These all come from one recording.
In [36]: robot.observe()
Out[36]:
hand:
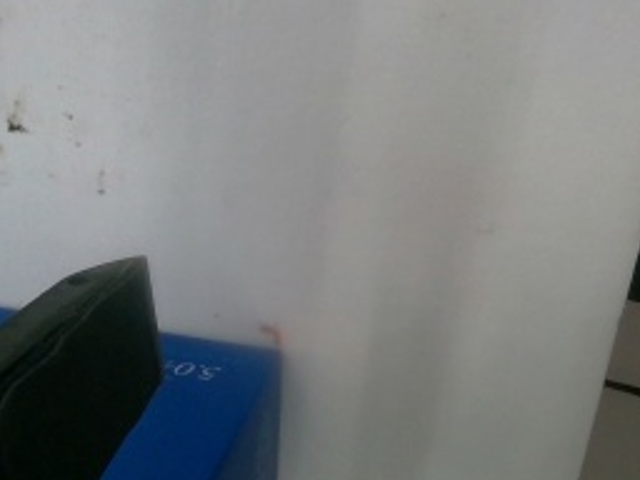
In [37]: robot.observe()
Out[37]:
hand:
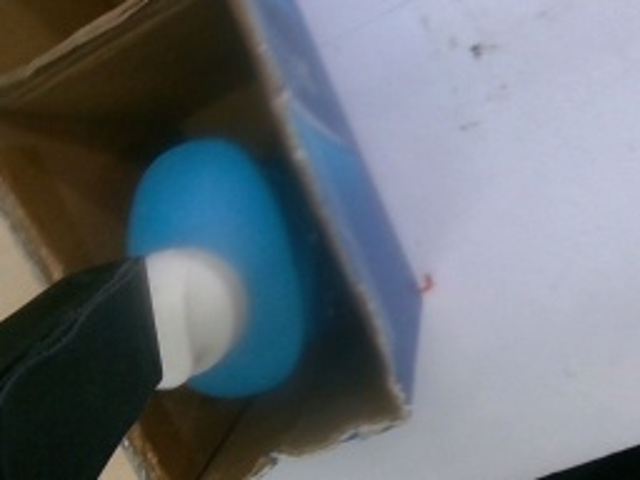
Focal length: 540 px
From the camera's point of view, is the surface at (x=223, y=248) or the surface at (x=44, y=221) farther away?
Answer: the surface at (x=44, y=221)
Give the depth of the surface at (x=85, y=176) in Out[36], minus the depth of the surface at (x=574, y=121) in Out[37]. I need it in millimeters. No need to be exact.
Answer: -58 mm
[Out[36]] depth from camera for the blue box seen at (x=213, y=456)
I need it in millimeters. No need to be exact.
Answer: 173 mm
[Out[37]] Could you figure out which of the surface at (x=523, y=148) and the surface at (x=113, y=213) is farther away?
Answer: the surface at (x=523, y=148)
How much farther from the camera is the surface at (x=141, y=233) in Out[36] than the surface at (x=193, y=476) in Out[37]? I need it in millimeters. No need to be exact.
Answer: 35 mm
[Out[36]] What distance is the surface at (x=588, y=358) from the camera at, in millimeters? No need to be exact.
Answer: 219 mm
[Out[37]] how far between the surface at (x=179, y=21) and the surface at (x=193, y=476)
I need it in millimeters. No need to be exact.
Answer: 163 mm
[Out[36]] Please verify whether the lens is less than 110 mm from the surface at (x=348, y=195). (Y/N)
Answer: N
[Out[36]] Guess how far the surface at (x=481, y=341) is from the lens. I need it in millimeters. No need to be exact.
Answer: 225 mm
